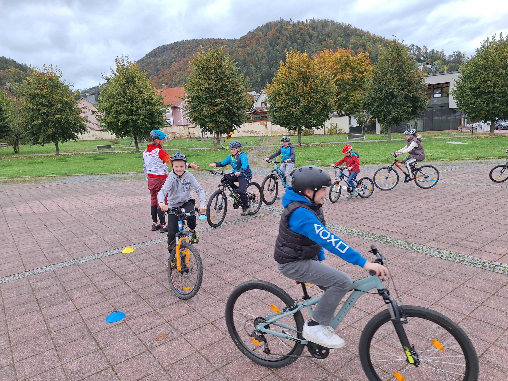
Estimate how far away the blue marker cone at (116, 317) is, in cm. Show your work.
Opposite edges: (105, 321), (123, 312)
Real size: about 22.7 cm
Apparent size = sqrt((123 - 105)^2 + (321 - 312)^2) = 20 px
Focal length: about 330 px
Distance = focal length * real size / apparent size = 330 * 22.7 / 20 = 374.6 cm
